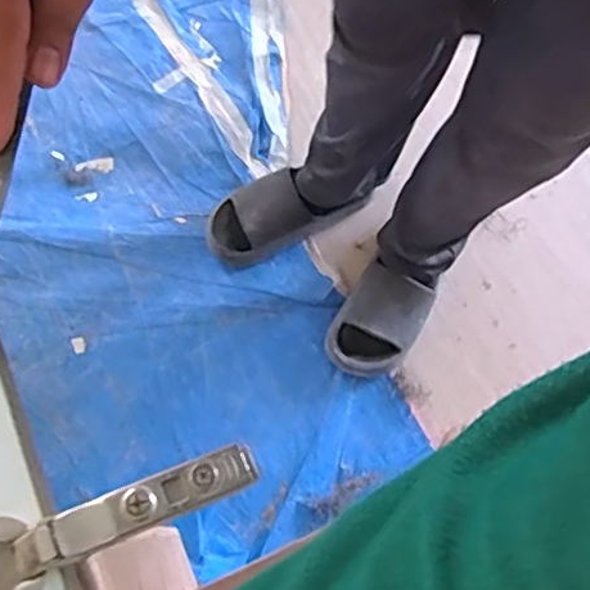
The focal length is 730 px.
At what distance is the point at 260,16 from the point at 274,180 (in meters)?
0.333

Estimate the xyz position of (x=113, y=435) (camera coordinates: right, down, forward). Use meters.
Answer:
(-0.260, 0.201, 1.030)

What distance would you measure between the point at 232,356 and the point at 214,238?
18.3 centimetres

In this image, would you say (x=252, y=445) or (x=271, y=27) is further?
(x=271, y=27)

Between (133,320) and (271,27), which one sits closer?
(133,320)

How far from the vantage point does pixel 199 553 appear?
0.973 metres

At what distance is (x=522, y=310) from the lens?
1.137m

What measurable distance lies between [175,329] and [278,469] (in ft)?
0.828

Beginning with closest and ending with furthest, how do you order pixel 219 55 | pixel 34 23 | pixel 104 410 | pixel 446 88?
pixel 34 23, pixel 446 88, pixel 104 410, pixel 219 55

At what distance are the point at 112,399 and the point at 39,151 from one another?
16.51 inches

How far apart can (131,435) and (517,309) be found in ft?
2.002

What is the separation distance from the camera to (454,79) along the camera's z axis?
871 millimetres

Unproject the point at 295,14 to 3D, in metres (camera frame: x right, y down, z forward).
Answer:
(0.000, -0.480, 1.236)

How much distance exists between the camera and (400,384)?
3.516 ft

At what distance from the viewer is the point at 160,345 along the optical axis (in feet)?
3.499

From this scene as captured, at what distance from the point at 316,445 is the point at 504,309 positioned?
0.360 meters

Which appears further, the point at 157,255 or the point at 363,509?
the point at 157,255

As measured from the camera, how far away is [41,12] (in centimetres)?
29.8

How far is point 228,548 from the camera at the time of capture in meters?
0.984

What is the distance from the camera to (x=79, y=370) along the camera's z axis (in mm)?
1042

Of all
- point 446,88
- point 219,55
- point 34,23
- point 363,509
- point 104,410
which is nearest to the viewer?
point 363,509

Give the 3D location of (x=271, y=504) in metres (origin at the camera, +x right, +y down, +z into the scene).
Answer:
(-0.033, 0.293, 1.019)

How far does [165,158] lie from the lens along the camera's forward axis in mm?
1139
